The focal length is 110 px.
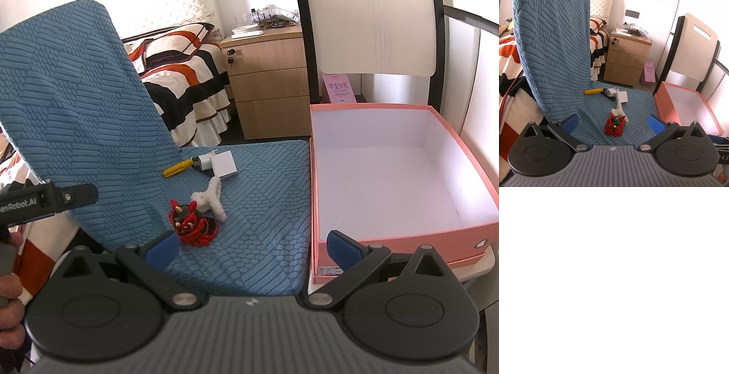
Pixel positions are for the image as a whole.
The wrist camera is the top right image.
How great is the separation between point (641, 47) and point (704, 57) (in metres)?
0.624

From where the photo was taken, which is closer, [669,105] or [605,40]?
[669,105]

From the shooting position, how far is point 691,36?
1.300 ft

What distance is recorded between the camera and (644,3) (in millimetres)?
984

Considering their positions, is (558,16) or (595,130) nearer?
(558,16)

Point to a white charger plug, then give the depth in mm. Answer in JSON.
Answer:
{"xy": [610, 92], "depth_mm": 506}

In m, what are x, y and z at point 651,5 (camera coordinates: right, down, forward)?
(0.463, -1.071, 0.980)

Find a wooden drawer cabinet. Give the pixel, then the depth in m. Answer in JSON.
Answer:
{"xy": [627, 57], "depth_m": 1.050}

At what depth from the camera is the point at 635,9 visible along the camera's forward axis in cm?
105.3

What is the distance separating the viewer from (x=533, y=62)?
0.161 m

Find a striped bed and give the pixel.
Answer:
[507,60]

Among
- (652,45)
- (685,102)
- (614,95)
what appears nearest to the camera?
(614,95)

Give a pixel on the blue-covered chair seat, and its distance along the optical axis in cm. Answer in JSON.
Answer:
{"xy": [635, 103], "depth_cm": 52.8}

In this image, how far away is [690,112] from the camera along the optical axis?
544 mm

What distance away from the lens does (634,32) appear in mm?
1039

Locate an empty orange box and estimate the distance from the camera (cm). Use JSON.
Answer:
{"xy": [686, 106], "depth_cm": 58.0}

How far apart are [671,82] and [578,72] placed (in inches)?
40.09

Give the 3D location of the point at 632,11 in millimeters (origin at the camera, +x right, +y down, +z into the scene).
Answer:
(223, -984, 1077)

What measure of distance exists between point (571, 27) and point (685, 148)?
37.7 centimetres

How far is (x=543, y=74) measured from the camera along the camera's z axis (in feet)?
0.662

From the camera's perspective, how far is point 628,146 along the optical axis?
0.061 meters

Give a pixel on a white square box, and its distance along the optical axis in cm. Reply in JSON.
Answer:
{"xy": [622, 97], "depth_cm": 49.8}

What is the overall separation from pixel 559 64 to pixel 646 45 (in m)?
0.889
